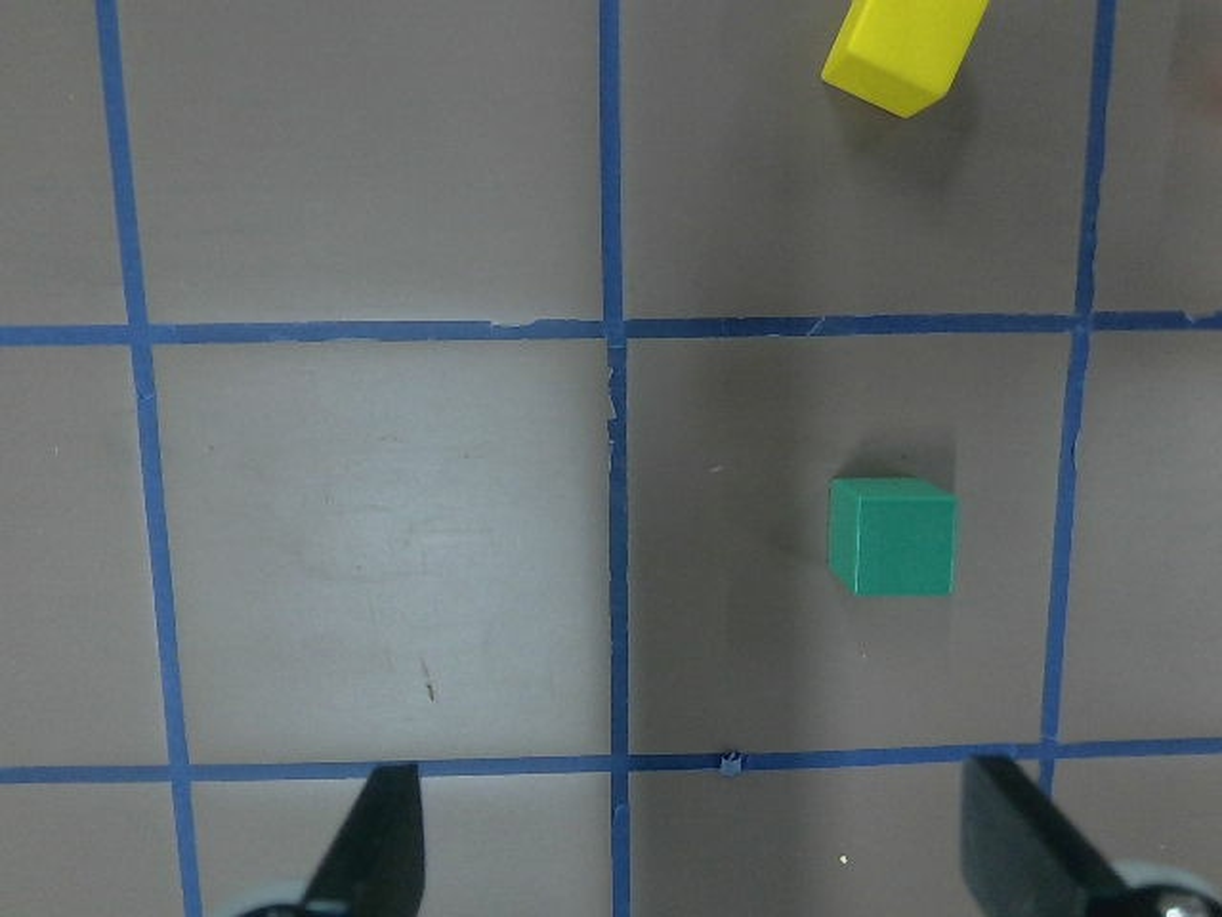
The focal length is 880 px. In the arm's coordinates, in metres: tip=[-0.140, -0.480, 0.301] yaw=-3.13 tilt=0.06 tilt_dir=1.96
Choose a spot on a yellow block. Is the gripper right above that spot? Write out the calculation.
Yellow block: at (898, 56)
Spot straight below the gripper: (626, 474)
Offset right in the picture ≈ 0.118 m
Offset up in the picture ≈ 0.193 m
Picture right, in the arm's axes = (cos(yaw), sin(yaw)) = (cos(-3.13), sin(-3.13)) = (-1.000, -0.012)
Picture up, in the arm's axes = (-sin(yaw), cos(yaw)) = (0.012, -1.000)
Move = offset right × picture right + offset up × picture up = 0.118 × (-1.000, -0.012) + 0.193 × (0.012, -1.000) = (-0.116, -0.194) m
New position = tip + move = (-0.140, -0.480) + (-0.116, -0.194) = (-0.256, -0.674) m
Distance to move = √((-0.116)² + (-0.194)²) = 0.226 m
Lined up (within 0.02 m)? 0.226 ≥ 0.02, so no
